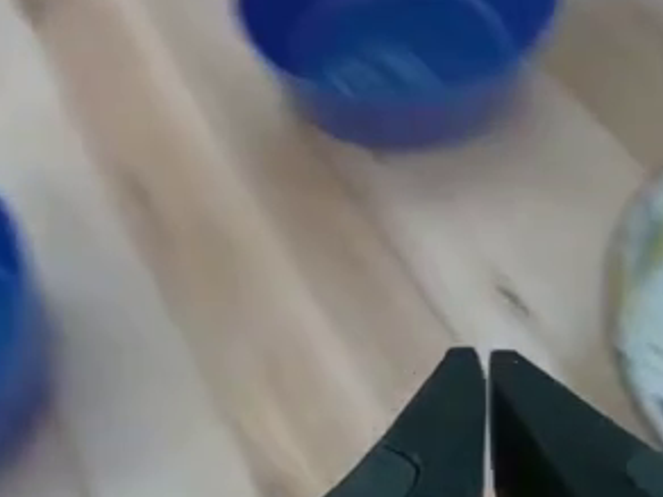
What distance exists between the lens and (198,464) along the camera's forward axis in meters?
0.23

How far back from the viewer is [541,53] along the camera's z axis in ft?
0.96

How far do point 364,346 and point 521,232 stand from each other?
2.68 inches

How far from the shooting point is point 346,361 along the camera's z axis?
236 millimetres

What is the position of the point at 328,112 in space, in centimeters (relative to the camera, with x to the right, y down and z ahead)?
(-0.1, -4.7, 25.8)

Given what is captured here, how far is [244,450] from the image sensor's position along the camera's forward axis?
0.23m

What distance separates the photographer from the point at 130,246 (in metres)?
0.27

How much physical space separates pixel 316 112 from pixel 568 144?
0.09 m

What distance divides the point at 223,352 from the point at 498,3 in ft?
0.57

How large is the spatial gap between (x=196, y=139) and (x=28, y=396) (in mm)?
111

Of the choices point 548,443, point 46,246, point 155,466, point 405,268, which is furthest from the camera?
point 46,246

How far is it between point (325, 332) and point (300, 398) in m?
0.02

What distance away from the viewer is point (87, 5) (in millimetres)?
333

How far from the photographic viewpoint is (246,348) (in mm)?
243

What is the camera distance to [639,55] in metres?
0.29

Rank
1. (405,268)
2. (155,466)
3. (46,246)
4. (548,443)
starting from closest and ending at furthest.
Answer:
1. (548,443)
2. (155,466)
3. (405,268)
4. (46,246)

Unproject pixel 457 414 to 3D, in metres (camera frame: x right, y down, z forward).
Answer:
(0.014, 0.018, 0.081)

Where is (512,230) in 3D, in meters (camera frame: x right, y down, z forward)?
(0.064, -0.006, 0.254)

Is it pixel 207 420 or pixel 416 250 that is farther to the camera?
pixel 416 250

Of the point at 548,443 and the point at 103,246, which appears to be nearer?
the point at 548,443

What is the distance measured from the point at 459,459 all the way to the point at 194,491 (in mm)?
168

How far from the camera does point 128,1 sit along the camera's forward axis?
1.089 ft
